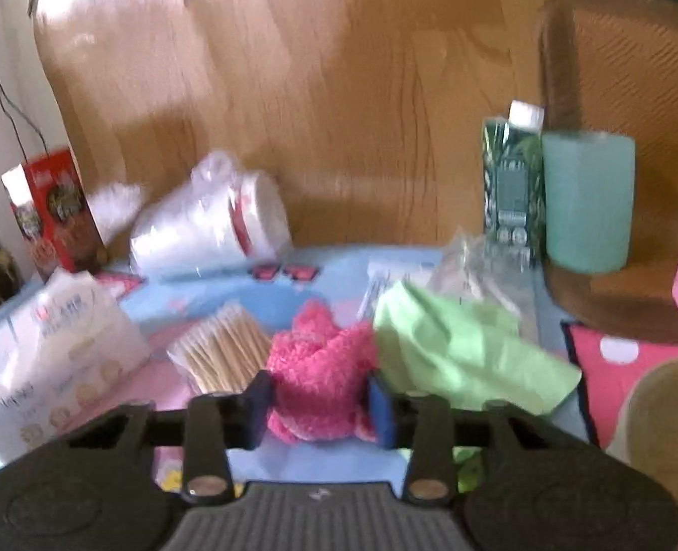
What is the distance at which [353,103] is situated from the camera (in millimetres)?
320

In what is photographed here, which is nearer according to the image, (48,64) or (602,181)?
(602,181)

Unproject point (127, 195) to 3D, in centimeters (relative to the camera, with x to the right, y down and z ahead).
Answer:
(-32.1, -12.5, 49.1)

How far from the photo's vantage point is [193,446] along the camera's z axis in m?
0.064

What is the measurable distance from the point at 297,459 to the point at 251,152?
1.124ft

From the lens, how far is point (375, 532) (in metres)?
0.045

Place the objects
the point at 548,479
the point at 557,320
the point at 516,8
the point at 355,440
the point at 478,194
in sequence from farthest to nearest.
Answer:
the point at 478,194
the point at 516,8
the point at 557,320
the point at 355,440
the point at 548,479

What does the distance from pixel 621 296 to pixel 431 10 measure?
0.261 metres

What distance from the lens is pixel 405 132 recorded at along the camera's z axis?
31.8 centimetres

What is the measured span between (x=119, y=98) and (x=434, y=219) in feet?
1.472

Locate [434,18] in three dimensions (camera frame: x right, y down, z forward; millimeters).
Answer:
(84, -217, 250)

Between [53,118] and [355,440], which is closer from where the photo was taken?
[355,440]

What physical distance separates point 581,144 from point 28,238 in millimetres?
592

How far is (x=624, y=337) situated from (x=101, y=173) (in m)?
0.665

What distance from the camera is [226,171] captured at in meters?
0.302

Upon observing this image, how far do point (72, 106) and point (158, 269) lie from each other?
406 millimetres

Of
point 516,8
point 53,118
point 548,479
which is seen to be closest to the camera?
point 548,479

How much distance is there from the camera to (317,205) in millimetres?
386

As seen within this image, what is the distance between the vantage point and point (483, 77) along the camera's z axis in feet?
0.874

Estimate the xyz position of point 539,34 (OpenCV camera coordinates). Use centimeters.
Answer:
(16.4, -19.3, 21.8)

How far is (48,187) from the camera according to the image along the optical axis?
35.9 centimetres

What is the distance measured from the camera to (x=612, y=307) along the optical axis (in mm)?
168

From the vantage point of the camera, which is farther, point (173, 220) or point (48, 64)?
point (48, 64)
